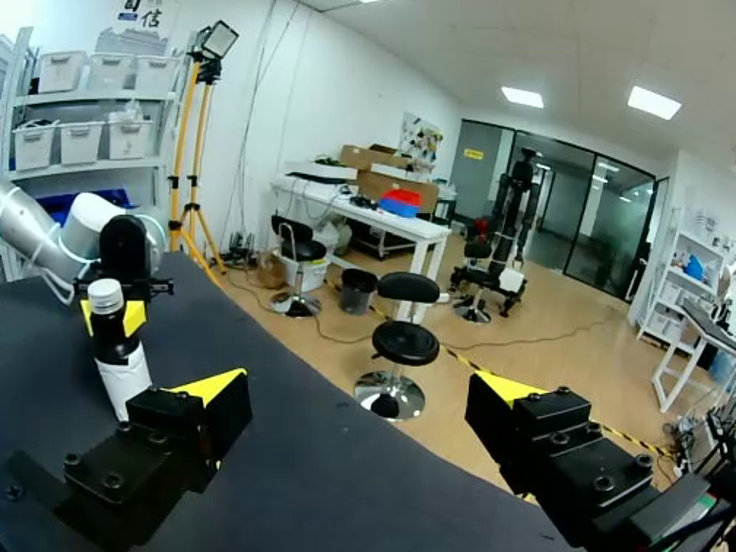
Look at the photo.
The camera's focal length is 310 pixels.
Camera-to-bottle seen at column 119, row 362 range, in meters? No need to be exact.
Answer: 0.2 m
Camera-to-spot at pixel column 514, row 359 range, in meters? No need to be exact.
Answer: 1.9 m
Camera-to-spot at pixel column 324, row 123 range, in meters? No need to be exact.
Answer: 2.8 m
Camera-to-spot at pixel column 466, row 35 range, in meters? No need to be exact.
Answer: 2.1 m
